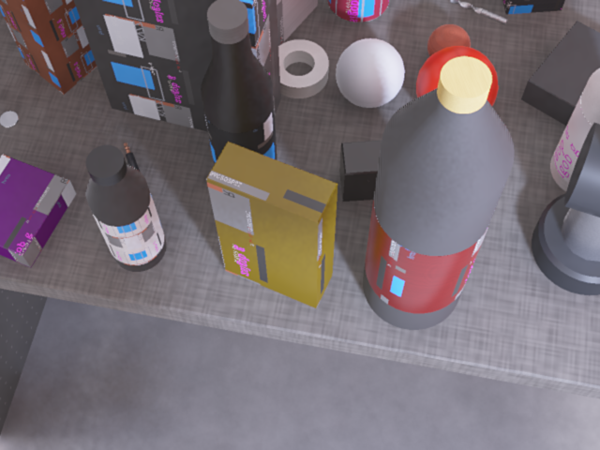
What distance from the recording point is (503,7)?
0.942 m

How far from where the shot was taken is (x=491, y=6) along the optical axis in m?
0.943

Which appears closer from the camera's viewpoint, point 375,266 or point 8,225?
point 375,266

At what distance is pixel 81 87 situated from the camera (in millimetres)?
902

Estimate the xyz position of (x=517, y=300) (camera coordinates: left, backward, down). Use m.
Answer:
(-0.193, -0.792, 0.067)

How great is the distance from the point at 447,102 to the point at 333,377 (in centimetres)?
109.7

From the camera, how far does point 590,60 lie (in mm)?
869

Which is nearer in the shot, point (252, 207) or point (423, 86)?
point (252, 207)

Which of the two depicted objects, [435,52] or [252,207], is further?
[435,52]

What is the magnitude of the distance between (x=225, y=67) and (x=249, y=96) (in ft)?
0.118

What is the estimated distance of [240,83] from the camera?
696 millimetres

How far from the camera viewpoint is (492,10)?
941 mm

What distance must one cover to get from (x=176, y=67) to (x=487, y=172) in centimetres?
34.0

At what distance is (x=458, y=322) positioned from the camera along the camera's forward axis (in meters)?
0.782

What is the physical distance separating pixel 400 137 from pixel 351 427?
103.8 centimetres

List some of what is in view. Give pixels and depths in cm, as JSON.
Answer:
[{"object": "bottle", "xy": [124, 210], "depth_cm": 70.8}, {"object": "coin", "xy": [8, 119], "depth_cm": 88.3}, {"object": "box", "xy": [274, 223], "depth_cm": 67.1}]

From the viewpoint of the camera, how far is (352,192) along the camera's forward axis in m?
0.822

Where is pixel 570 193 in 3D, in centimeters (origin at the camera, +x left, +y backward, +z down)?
(-21.1, -69.5, -2.5)
